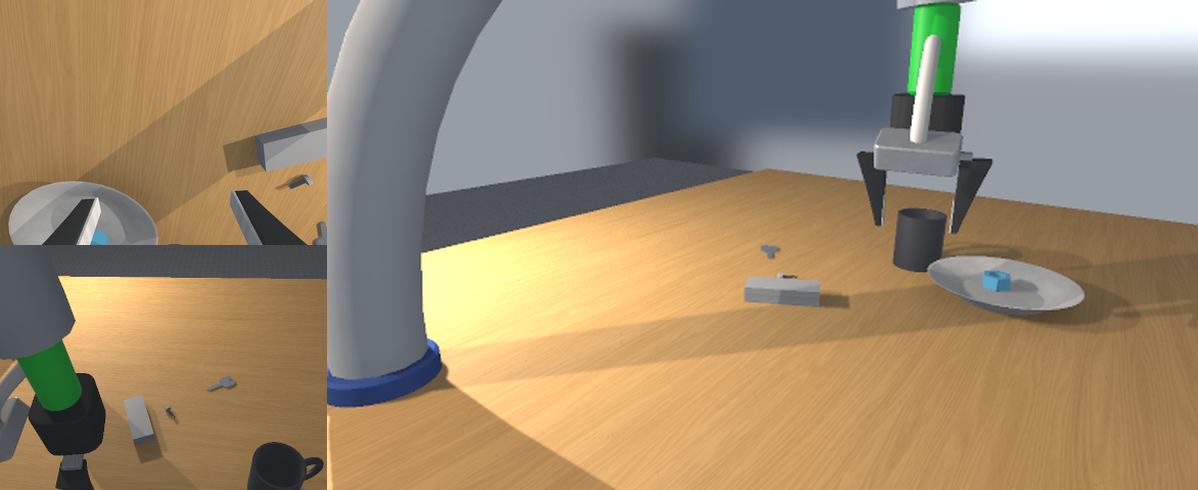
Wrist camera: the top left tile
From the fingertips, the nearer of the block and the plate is the block.
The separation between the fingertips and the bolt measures 8.6 in.
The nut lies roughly 8.4 in from the fingertips.
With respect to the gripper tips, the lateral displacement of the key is 9.1 in to the right.
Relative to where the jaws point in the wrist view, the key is 7.0 in down.
